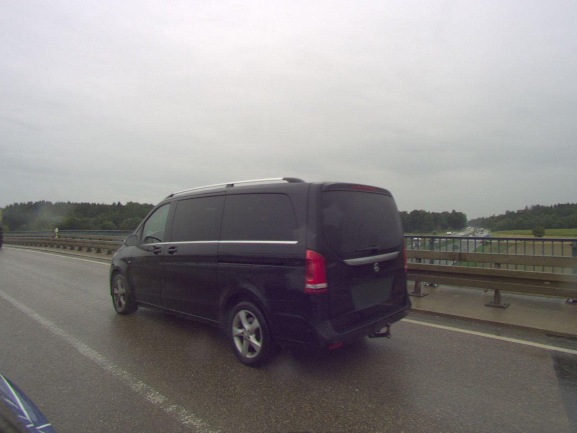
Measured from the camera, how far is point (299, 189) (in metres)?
2.93

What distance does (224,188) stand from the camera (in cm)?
414

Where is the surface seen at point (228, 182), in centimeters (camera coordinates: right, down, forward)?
(-70, -39, 427)

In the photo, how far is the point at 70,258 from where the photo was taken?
14.8 m

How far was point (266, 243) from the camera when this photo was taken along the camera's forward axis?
347 centimetres

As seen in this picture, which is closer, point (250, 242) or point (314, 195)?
point (314, 195)

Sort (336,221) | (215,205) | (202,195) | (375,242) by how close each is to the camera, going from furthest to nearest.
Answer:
(202,195) → (215,205) → (336,221) → (375,242)

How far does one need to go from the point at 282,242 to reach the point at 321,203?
594mm

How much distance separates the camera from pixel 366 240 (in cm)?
272

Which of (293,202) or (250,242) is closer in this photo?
(293,202)

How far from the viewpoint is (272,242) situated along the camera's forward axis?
134 inches

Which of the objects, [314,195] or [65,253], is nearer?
[314,195]

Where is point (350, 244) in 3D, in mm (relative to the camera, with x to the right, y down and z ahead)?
(479, 206, 2744)

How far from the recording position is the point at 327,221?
2.95 m

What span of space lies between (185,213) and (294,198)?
1.83 meters

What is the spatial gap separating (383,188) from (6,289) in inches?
349

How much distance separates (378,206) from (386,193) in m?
0.11

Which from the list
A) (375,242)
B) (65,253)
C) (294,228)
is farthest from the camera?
(65,253)

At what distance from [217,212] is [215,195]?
1.11ft

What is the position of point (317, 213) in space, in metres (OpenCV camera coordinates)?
(0.25, -0.03, 3.07)

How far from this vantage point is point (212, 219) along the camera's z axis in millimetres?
3904

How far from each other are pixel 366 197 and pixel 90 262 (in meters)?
13.2

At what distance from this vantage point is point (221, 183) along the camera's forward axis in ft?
14.2
